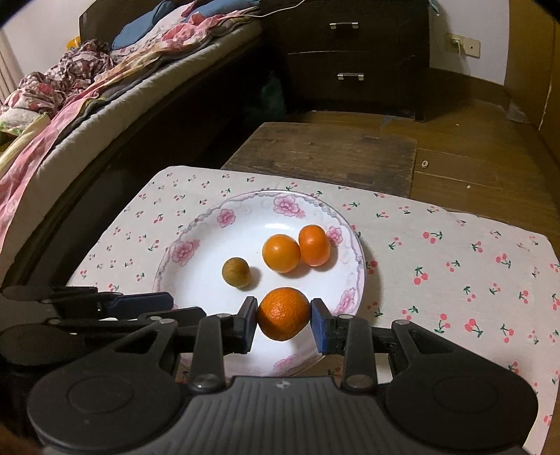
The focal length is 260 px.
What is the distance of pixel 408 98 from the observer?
29.54 inches

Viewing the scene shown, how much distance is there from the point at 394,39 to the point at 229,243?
33.19 inches

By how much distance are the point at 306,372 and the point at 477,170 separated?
0.793 metres

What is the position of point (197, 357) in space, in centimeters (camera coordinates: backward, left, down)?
(-6.7, 2.4, 3.3)

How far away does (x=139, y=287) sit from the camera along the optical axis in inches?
10.62

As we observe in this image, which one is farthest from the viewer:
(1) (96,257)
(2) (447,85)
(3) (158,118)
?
(2) (447,85)

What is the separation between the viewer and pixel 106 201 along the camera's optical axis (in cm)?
38.4

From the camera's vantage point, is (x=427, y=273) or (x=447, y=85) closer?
(x=427, y=273)

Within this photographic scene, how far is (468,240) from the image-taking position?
8.23 inches

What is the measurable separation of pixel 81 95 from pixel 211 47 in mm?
355

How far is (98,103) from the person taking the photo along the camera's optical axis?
0.334 meters

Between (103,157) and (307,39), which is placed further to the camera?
(307,39)

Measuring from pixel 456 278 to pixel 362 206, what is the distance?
121 millimetres

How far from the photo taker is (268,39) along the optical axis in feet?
2.416

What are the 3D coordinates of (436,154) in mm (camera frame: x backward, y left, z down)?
(-686, -490, -282)

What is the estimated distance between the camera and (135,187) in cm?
44.1

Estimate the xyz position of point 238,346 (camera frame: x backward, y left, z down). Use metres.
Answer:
(-0.099, 0.018, 0.042)

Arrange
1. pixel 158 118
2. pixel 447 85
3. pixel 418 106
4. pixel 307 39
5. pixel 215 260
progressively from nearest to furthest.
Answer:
pixel 215 260
pixel 158 118
pixel 307 39
pixel 418 106
pixel 447 85

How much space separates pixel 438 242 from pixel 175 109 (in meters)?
0.556

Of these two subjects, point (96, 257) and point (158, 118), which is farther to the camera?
point (158, 118)

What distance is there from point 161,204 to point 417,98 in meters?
0.894

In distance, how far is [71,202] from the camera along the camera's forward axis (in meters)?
0.322

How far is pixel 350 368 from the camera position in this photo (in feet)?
0.205
